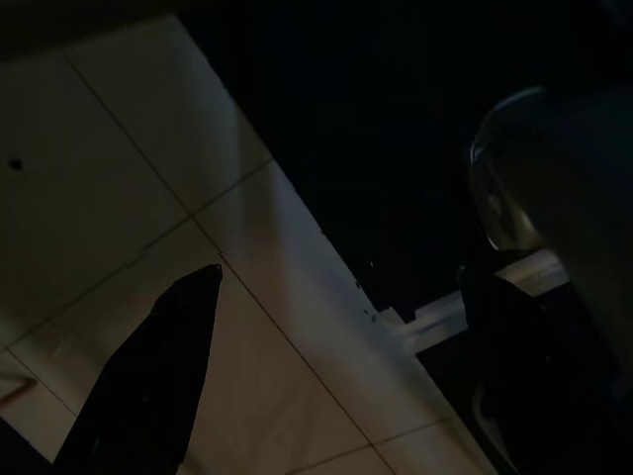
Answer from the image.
Seen from the camera, the point at <67, 325> lies at a depth of 84.8 cm.
The real-world distance between the point at <67, 325> and the point at <35, 350> is approximately 9.9 cm.
In this image, the depth of the point at <39, 261> is roughly 83.3 cm.
The depth of the point at <55, 274> is 83.6 cm.
From the point at <66, 303> to the point at <39, 261> it is 10.3 cm.
The distance separating the point at <55, 274> and the point at <42, 252> is roughly 5.2 cm.
From the lens, the point at <42, 252> is about 83.1 cm away.
In camera coordinates, the point at <302, 402> has a depth of 82.6 cm.
